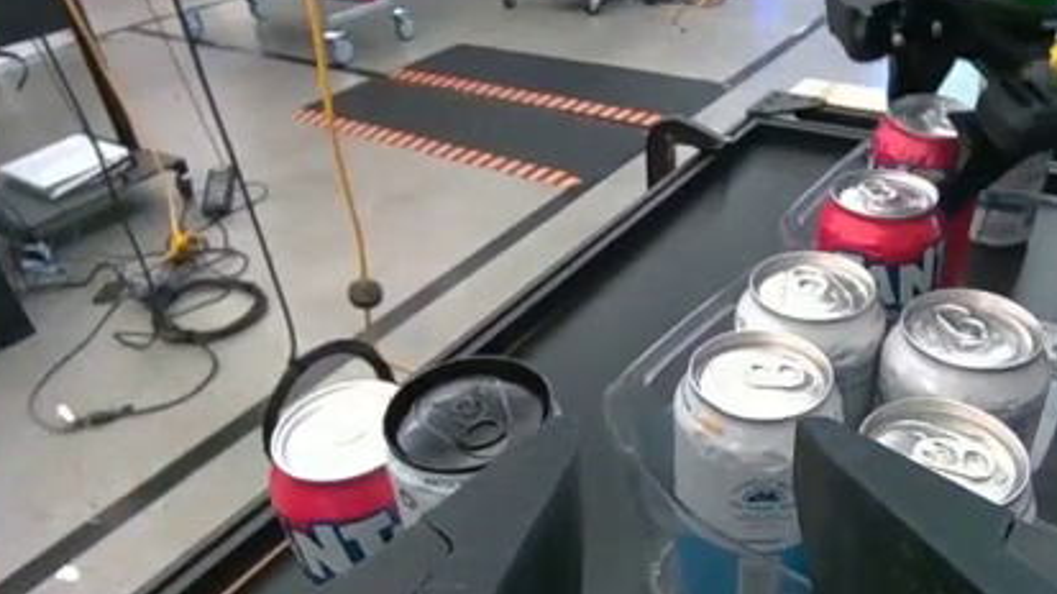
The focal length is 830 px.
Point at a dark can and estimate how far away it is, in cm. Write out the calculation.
Position in the image: (474, 405)
Opposite edges: (389, 467), (528, 367)
Span in pixels = √((528 - 389)² + (467 - 367)²) = 171 px
True span ≈ 5.5 cm
Depth = focal length × true span / span in pixels = 830 × 5.5 / 171 = 26.7 cm
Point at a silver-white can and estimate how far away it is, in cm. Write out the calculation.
Position in the image: (810, 300)
Opposite edges: (761, 265), (877, 361)
Span in pixels = √((877 - 761)² + (361 - 265)²) = 151 px
True span ≈ 6.8 cm
Depth = focal length × true span / span in pixels = 830 × 6.8 / 151 = 37.4 cm
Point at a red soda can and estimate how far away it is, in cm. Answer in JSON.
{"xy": [917, 134], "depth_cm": 45.4}
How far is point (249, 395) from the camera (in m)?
1.915
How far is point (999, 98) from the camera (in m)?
0.381
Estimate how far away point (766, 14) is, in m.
4.115
